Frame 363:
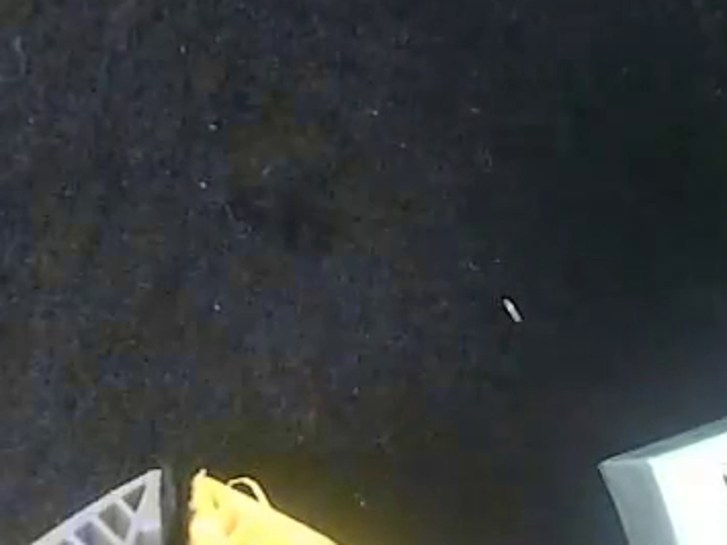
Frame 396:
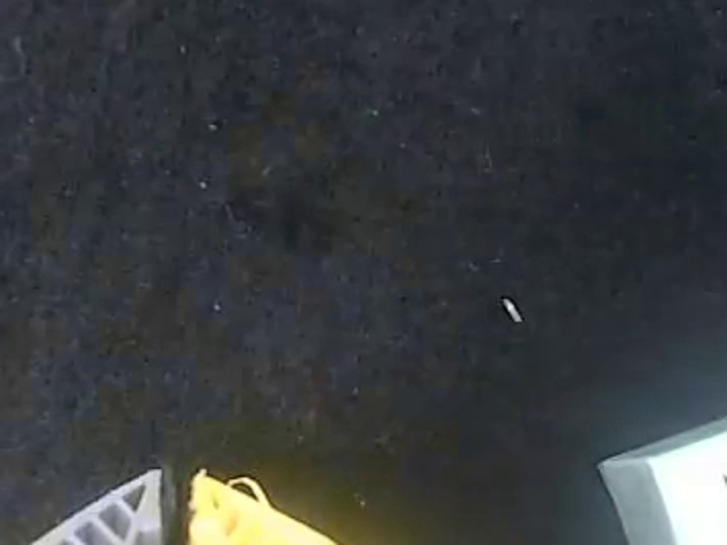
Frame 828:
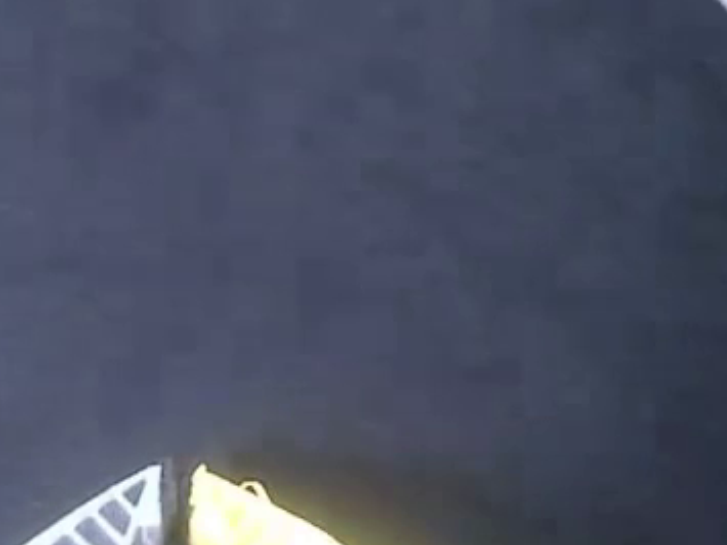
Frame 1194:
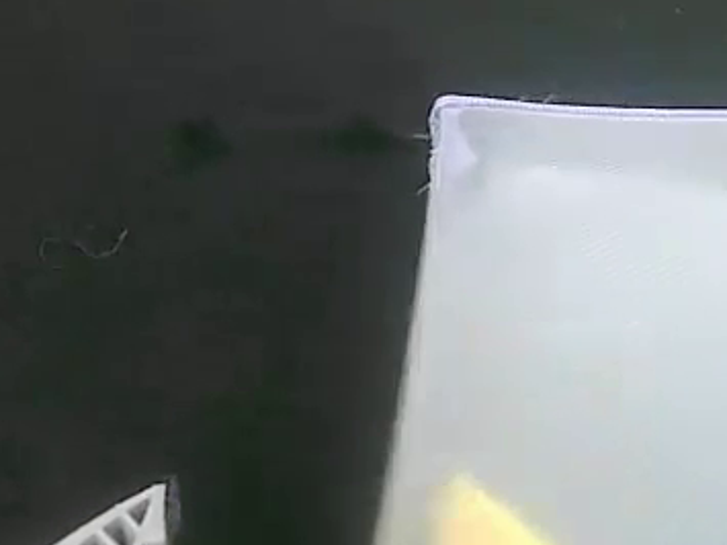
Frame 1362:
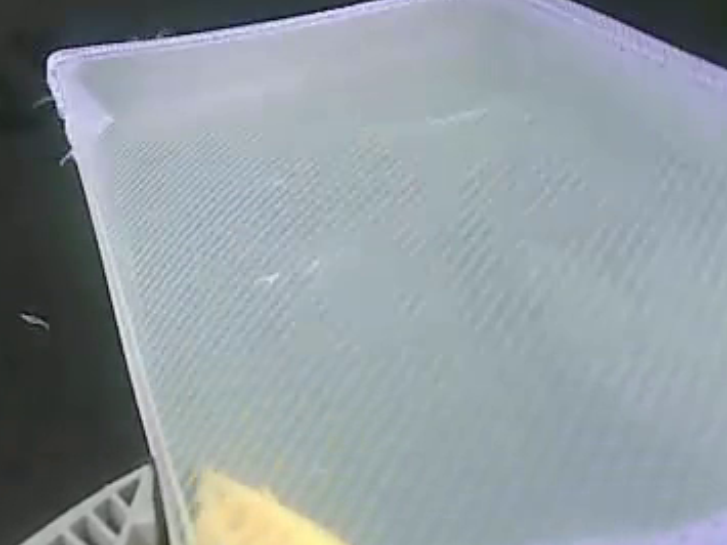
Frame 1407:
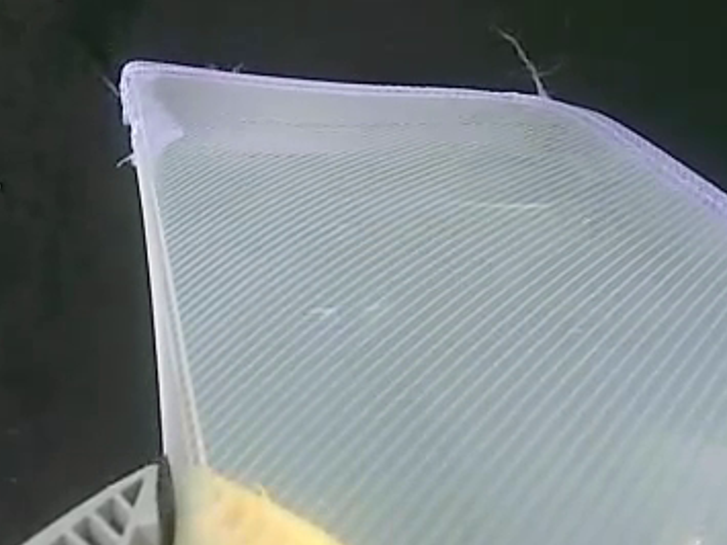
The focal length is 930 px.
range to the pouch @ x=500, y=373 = 18.5 cm
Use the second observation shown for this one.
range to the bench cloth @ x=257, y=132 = 16.0 cm
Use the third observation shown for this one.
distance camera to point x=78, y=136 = 14.9 cm
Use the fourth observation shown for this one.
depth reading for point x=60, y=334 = 20.6 cm
